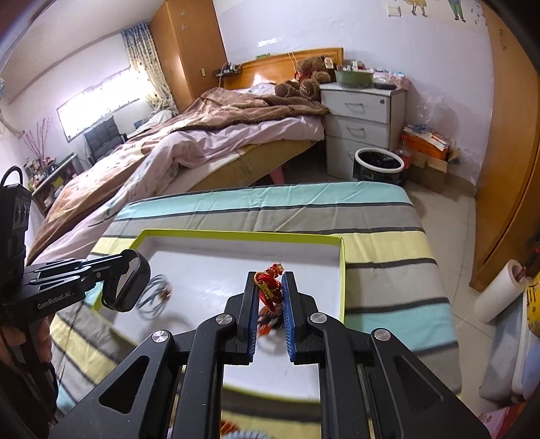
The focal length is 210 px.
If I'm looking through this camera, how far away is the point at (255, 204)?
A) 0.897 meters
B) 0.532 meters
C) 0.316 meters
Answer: C
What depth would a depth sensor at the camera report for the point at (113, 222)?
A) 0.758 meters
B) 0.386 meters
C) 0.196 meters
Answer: B
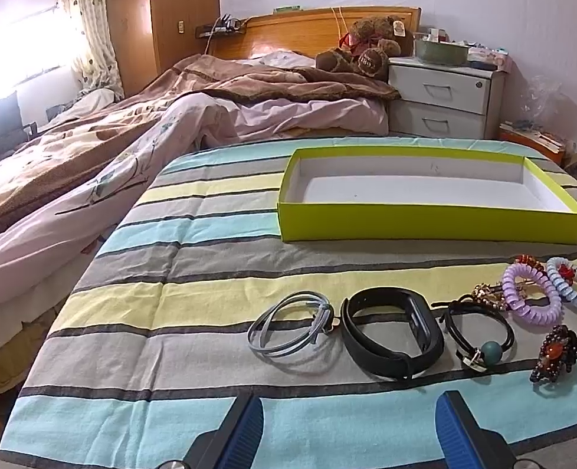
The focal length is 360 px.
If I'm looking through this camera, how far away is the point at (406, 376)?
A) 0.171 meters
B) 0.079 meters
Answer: A
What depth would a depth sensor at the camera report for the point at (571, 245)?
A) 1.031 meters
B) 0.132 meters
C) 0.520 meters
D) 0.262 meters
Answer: D
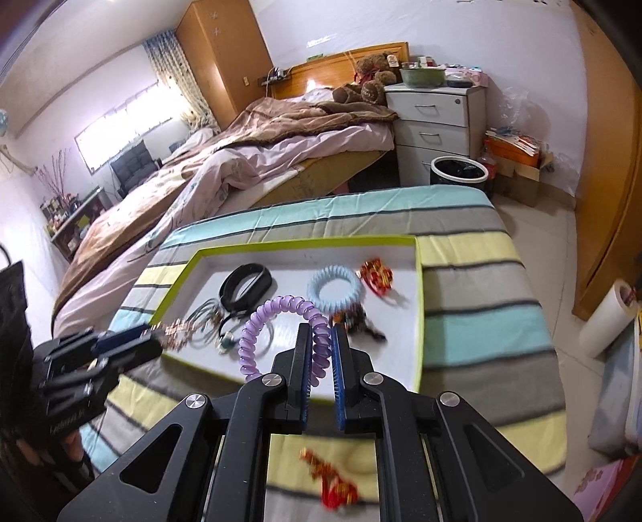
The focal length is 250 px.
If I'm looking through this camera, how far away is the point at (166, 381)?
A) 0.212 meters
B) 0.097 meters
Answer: A
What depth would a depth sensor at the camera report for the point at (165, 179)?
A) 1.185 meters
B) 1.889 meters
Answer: A
